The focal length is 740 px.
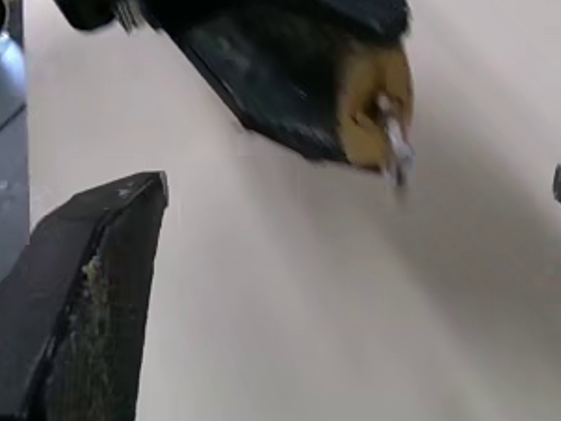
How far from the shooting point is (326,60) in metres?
0.115

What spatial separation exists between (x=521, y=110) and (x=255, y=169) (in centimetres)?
10.0

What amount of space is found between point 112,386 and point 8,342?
18 mm

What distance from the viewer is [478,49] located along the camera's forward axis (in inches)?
10.59

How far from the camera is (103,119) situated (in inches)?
13.36

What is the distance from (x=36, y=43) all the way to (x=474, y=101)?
253 mm

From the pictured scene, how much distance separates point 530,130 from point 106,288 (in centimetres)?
19.7

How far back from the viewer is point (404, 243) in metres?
0.238

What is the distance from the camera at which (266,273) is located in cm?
25.2

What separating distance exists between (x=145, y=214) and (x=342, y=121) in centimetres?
3.9

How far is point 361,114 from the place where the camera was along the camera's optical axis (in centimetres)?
11.5

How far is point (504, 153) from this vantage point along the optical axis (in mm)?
241

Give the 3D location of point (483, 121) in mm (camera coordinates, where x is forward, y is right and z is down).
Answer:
(251, 71, -31)

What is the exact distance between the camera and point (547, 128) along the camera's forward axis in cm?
24.0

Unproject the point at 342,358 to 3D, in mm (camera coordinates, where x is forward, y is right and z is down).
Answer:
(224, 19, 44)

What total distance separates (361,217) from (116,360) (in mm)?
176

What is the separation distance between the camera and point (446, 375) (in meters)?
0.210

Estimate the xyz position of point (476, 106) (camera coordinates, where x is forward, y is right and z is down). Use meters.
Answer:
(0.256, 0.069, -0.037)
